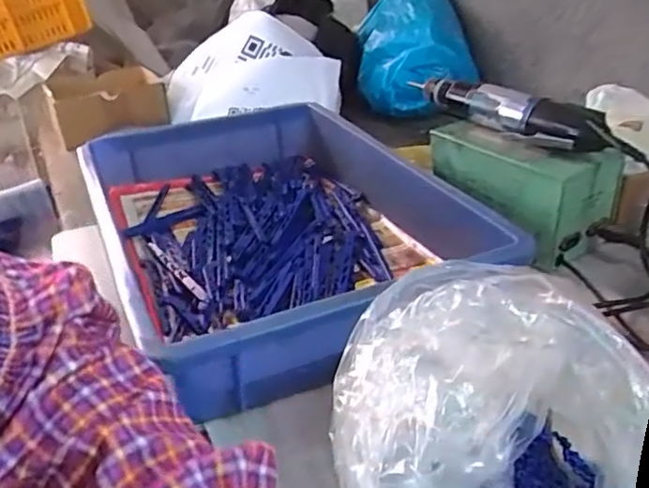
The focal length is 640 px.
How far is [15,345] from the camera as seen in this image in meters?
0.27

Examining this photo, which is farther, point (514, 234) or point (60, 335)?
point (514, 234)

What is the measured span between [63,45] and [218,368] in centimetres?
112.6

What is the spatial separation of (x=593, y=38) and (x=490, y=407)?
0.61m

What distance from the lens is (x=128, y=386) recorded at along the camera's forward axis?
0.29 meters

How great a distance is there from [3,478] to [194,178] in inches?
21.27

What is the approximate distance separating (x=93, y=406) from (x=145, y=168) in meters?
0.52

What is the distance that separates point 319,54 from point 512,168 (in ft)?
1.42

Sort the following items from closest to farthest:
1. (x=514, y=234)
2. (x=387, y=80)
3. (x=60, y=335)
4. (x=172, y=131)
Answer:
(x=60, y=335)
(x=514, y=234)
(x=172, y=131)
(x=387, y=80)

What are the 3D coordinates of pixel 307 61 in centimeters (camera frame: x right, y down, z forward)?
(-2.5, -26.3, 91.7)

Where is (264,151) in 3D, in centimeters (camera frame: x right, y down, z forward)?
(-7.5, -11.6, 80.1)

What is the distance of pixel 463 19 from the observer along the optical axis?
0.94m

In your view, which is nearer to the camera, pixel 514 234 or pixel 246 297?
pixel 514 234

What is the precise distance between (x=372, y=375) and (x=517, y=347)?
90mm

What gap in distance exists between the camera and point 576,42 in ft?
2.67

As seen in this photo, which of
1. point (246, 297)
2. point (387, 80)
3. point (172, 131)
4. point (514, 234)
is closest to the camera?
point (514, 234)

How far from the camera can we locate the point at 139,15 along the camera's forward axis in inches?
69.86

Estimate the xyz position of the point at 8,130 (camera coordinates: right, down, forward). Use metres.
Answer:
(-0.627, -0.225, 1.263)

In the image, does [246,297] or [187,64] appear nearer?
[246,297]

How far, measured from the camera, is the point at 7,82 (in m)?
1.20

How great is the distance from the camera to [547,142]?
56.8cm

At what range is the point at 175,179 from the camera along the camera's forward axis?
0.76 meters

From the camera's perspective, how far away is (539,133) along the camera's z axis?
0.57m
